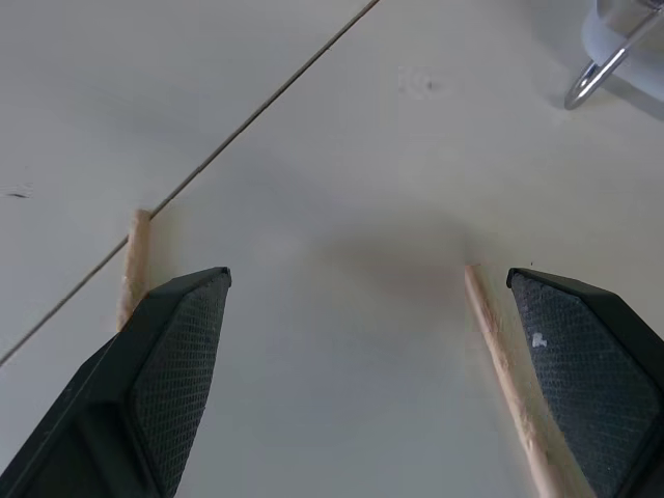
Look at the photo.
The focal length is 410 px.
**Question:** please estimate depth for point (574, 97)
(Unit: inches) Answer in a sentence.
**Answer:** The distance from the camera to point (574, 97) is 4.9 in.

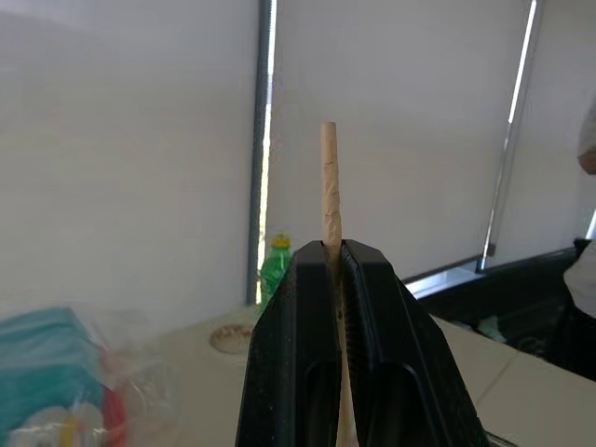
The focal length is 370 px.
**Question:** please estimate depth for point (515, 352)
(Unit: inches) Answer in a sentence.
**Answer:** The distance from the camera to point (515, 352) is 24.1 in.

